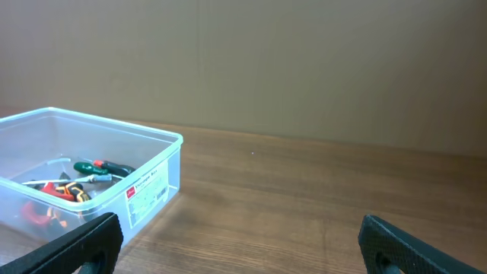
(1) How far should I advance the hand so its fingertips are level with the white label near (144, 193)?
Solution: 7.0 in
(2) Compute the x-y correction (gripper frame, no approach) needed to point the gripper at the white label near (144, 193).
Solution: Left 4.8 in, down 4.8 in
